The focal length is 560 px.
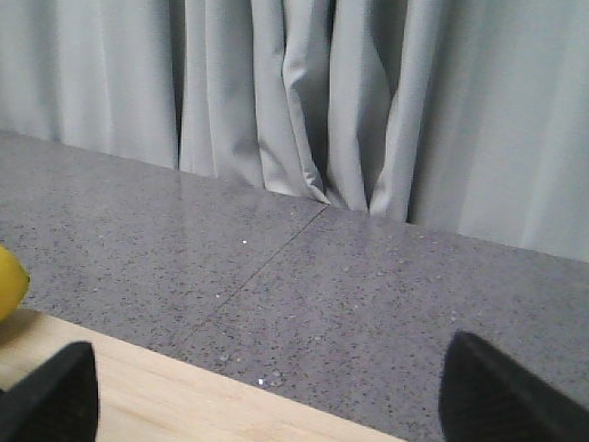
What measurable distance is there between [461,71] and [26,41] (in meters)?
0.534

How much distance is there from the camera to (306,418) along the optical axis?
293 millimetres

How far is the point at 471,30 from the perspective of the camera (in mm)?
544

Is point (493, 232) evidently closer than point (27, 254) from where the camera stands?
No

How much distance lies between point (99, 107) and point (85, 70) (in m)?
0.049

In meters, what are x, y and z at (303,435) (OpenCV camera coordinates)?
(0.004, 0.108, 0.282)

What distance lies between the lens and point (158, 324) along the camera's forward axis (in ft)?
1.277

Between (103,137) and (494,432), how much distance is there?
0.712 metres

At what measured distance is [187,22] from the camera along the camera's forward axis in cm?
60.5

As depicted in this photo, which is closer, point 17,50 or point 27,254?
point 27,254

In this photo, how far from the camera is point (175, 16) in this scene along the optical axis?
0.645 m

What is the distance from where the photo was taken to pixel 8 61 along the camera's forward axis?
732mm

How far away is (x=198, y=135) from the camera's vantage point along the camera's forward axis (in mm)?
657

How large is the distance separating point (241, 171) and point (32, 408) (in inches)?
22.67

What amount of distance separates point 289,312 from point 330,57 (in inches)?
10.71

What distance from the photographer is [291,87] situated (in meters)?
0.560

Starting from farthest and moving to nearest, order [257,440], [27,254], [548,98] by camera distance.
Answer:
1. [548,98]
2. [27,254]
3. [257,440]

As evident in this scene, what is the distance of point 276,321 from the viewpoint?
1.329 ft

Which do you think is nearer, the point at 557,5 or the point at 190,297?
the point at 190,297

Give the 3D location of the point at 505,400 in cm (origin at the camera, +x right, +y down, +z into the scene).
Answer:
(3.3, 2.8, 9.0)

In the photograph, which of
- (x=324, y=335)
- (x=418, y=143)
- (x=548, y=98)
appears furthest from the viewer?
(x=418, y=143)

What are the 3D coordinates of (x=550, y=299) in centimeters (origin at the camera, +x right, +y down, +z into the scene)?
(20.9, 6.4, 46.7)
